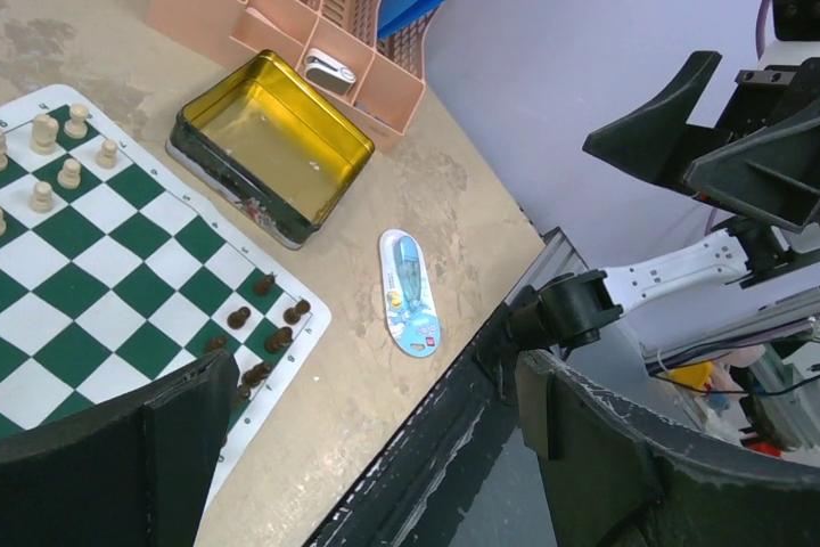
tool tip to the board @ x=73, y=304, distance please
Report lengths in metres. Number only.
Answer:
0.340
